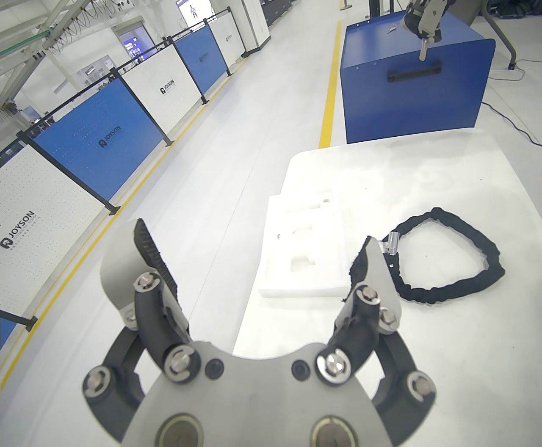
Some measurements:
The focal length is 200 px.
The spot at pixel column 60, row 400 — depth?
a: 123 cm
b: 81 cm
a: 123 cm
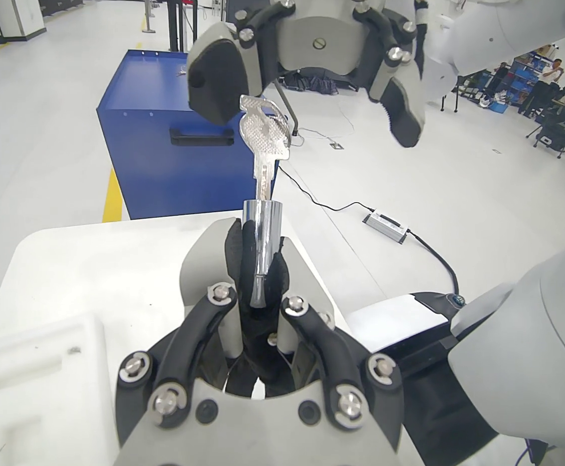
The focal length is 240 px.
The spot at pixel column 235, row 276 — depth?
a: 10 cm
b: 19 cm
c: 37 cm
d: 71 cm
a: 10 cm
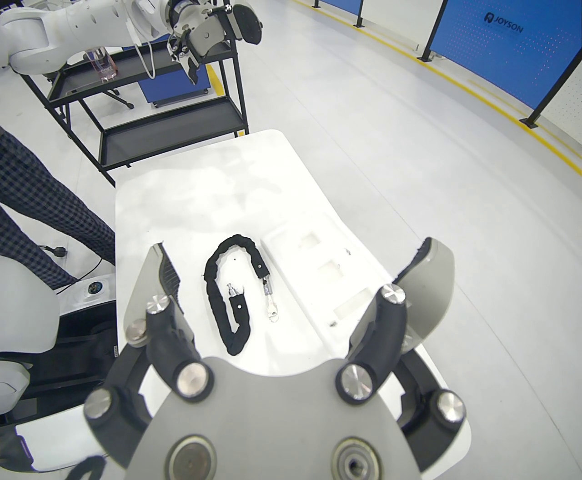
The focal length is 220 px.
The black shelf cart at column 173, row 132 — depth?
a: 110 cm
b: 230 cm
a: 110 cm
